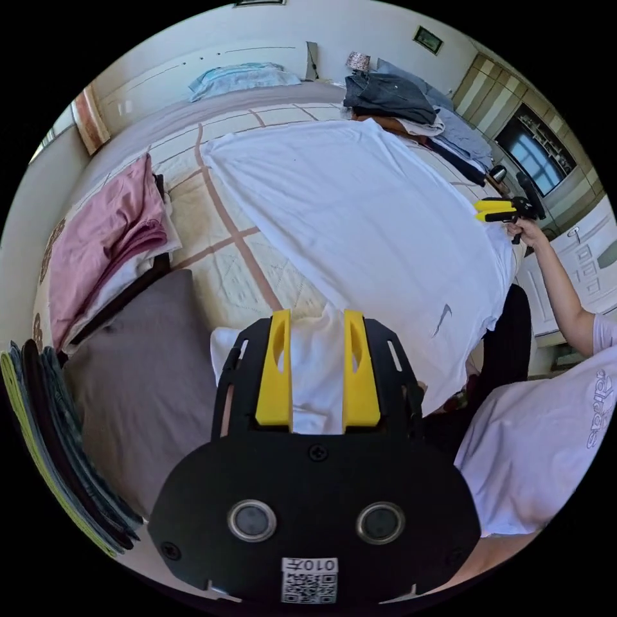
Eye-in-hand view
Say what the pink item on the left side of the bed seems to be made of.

It seems to be made of soft fabric.

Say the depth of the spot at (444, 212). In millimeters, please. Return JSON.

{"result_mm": 293}

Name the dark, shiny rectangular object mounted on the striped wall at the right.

It looks like a wall-mounted television screen.

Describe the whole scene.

A fisheye view shows a bedroom where a white garment is spread out on a bed, with piles of clothes around it. A black gripper with yellow fingers is in the foreground, and a person at the right holds another black and yellow device.

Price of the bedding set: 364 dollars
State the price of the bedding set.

364 dollars

